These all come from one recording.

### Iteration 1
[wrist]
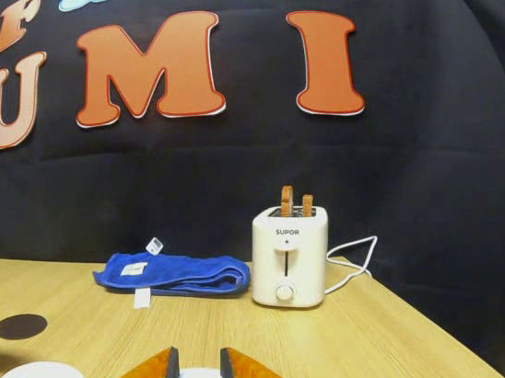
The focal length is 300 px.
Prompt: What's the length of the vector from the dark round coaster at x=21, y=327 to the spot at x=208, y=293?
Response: Best guess: 13.2 inches.

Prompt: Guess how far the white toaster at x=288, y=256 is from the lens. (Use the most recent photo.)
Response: Its depth is about 16.7 inches.

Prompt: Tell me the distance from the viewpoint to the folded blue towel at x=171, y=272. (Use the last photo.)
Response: It's 21.3 inches away.


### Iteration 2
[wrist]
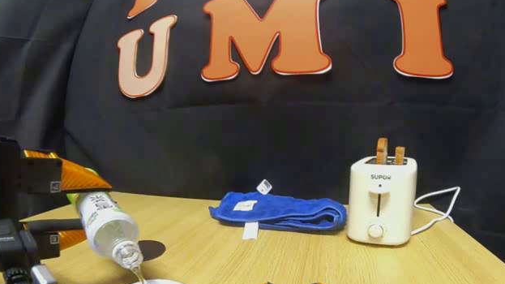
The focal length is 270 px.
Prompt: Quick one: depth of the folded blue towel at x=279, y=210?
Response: About 22.0 inches.


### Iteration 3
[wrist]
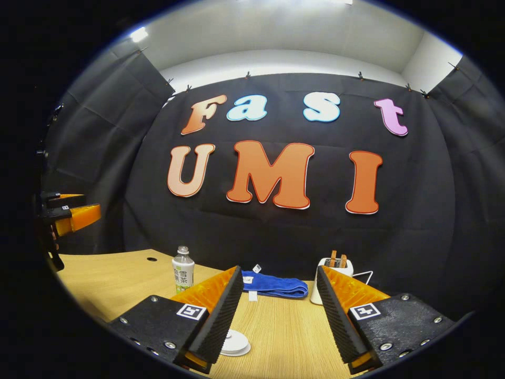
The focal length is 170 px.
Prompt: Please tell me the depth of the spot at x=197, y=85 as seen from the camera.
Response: That's 45.3 inches.

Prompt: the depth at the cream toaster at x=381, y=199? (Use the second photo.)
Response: It's about 14.8 inches away.

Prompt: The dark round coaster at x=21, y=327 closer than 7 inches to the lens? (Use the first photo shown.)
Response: no

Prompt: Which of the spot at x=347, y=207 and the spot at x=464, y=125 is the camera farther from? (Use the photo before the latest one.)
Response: The spot at x=347, y=207 is further.

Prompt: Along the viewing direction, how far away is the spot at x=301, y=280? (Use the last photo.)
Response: Somewhere near 23.7 inches.

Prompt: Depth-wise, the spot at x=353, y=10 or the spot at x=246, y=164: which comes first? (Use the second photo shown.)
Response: It's the spot at x=353, y=10.

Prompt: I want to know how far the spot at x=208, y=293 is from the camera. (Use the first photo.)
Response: Roughly 19.2 inches.

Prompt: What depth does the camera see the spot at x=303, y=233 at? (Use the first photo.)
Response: 16.5 inches, roughly.

